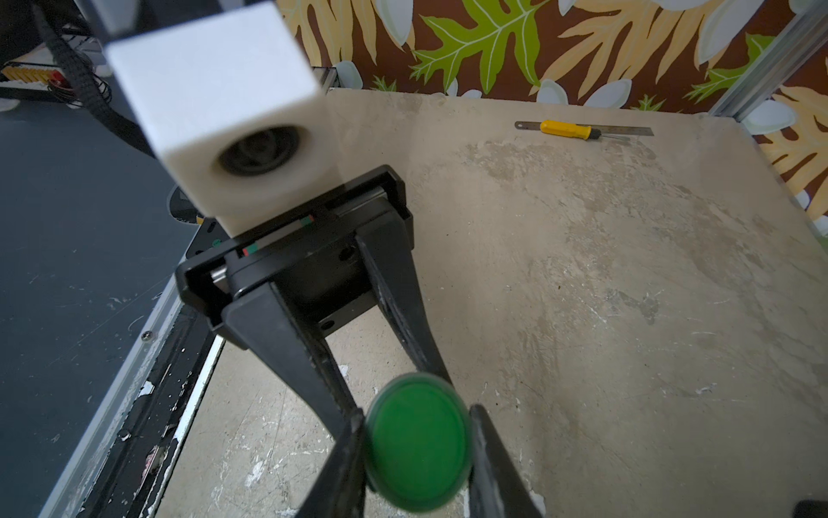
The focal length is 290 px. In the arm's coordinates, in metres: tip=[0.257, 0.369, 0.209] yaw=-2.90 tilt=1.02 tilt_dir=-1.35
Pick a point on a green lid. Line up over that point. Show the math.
Green lid: pixel (418, 456)
Spot straight below the gripper: (414, 424)
Error right in the picture ≈ 0.000 m
Error up in the picture ≈ -0.008 m
Picture right, in the arm's axes = (cos(yaw), sin(yaw)) = (cos(-2.90), sin(-2.90)) = (-0.971, -0.239)
Picture up, in the arm's axes = (-sin(yaw), cos(yaw)) = (0.239, -0.971)
Move = error right × picture right + error up × picture up = 0.000 × (-0.971, -0.239) + (-0.008) × (0.239, -0.971) = (-0.002, 0.008) m
Goal = tip + move = (0.257, 0.369) + (-0.002, 0.008) = (0.255, 0.377) m
Distance to move = √((-0.002)² + 0.008²) = 0.008 m
Lined up before the move (within 0.02 m)? 0.008 < 0.02, so yes
